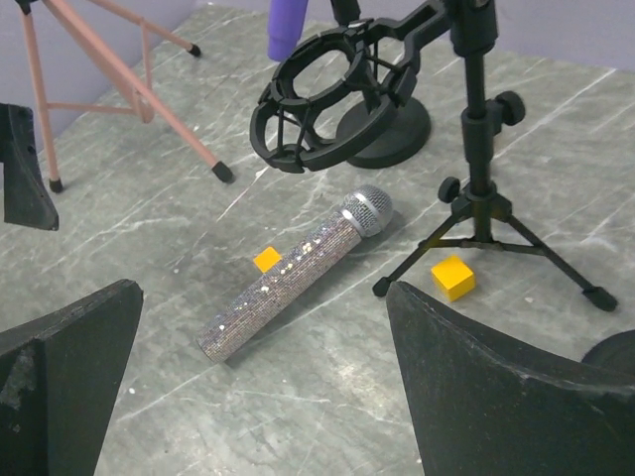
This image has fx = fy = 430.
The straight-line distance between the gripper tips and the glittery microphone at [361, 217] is 27.4 centimetres.
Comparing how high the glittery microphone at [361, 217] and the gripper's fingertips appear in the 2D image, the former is higher.
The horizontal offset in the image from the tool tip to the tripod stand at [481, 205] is 15.8 centimetres to the right.
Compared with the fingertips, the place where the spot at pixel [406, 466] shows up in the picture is lower.
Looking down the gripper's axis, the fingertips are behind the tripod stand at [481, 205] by 14.3 centimetres.
